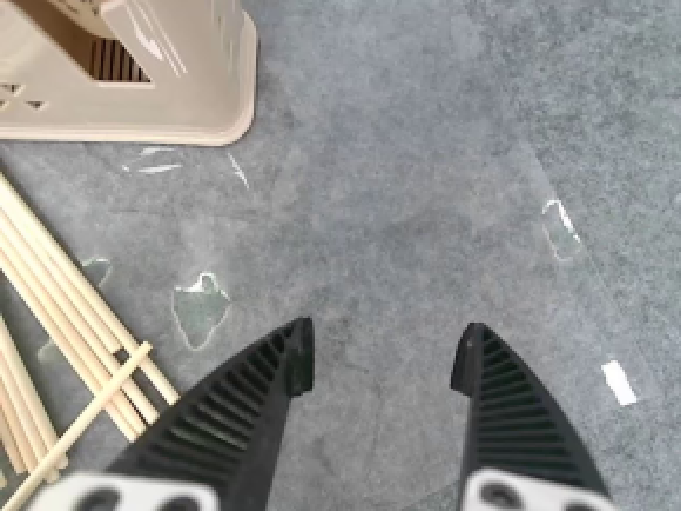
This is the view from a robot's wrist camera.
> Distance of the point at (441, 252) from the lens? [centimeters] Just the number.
23.7
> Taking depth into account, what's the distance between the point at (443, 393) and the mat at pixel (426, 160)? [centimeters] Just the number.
11.5
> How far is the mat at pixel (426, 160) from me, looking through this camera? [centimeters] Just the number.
24.2
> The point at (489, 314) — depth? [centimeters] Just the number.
23.5
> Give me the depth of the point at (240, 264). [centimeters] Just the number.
23.2
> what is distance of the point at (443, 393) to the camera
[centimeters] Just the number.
22.9
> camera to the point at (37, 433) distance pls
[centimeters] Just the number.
21.6
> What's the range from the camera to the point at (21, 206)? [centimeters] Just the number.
22.7
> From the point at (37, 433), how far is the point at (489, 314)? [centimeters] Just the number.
21.6
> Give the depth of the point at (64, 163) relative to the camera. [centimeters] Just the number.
23.5
